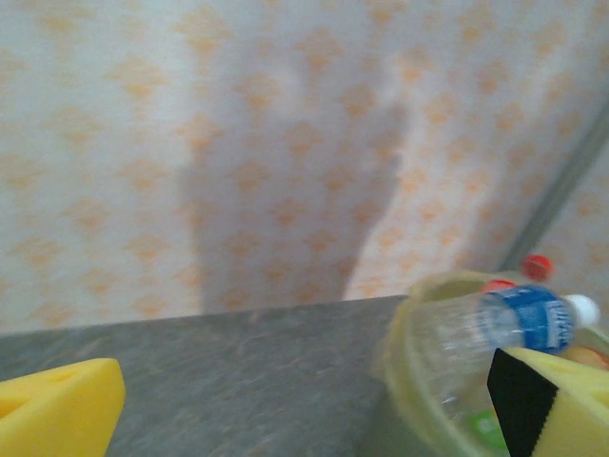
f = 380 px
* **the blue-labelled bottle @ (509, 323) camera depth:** 31 cm
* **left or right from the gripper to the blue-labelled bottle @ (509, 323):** right
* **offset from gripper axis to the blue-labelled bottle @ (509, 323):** 17 cm to the right, then 13 cm down
